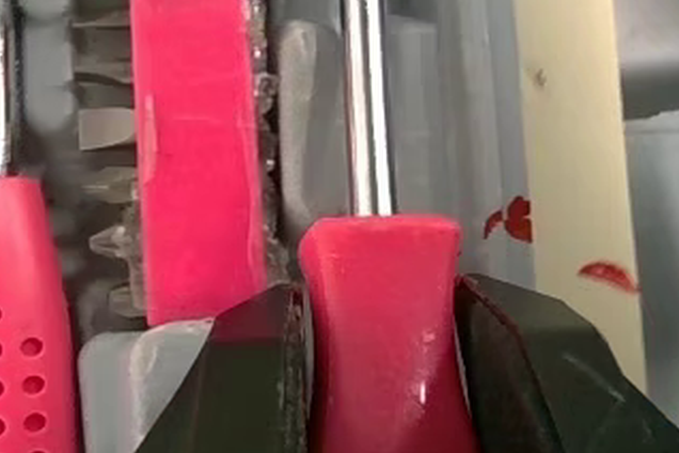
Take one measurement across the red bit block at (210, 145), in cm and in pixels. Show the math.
Physical span ≈ 1.6 cm
Edge pixels: (137, 149), (265, 143)
Span in pixels = √((265 - 137)² + (149 - 143)²) = 128 px
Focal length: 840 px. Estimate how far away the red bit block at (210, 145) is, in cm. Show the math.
Distance = focal length · physical span / span in pixels = 840 · 1.6 / 128 = 10.5 cm
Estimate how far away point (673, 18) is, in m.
0.241
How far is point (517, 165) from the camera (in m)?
0.111
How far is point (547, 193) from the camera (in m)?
0.115
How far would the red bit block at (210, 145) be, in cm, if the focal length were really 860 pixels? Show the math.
Distance = focal length · physical span / span in pixels = 860 · 1.6 / 128 = 10.8 cm
